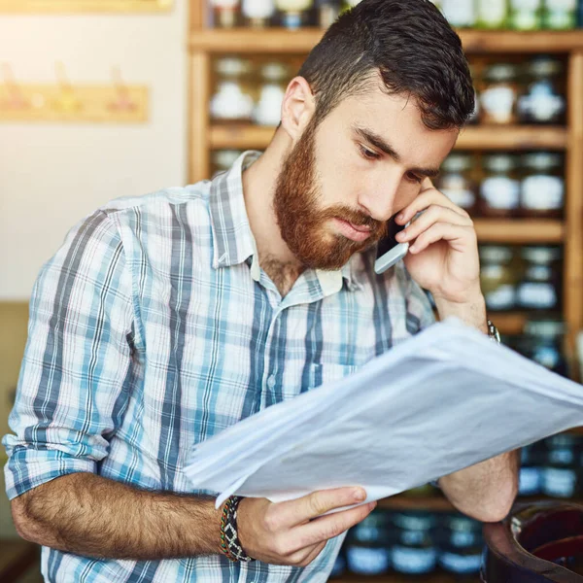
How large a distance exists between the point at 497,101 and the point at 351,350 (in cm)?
118

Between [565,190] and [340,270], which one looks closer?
[340,270]

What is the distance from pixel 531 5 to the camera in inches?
76.4

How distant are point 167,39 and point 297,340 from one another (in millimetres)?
1466

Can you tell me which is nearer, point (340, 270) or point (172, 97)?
point (340, 270)

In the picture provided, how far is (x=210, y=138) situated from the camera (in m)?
1.98

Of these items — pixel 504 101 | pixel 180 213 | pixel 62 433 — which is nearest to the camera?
pixel 62 433

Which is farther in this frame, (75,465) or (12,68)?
(12,68)

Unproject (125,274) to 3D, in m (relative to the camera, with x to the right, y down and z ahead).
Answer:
(-0.23, -0.02, 0.94)

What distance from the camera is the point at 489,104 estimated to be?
197cm

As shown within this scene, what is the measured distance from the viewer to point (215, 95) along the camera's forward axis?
202 centimetres

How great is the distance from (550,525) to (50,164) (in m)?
1.86

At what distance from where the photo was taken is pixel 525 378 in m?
0.55

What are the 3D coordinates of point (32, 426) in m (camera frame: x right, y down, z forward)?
(-0.33, 0.17, 0.87)

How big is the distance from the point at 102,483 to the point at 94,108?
158 cm

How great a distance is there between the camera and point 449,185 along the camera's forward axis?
6.59 ft

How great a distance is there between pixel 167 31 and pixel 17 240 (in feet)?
2.71

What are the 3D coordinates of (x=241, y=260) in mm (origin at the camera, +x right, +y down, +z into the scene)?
(-74, -45, 1018)

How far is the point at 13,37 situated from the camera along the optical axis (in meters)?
2.15

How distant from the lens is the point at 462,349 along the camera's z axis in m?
0.51

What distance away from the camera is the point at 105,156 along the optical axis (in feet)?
7.20

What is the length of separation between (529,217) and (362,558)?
3.62 ft

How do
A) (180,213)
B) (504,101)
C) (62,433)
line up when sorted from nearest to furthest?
(62,433) → (180,213) → (504,101)
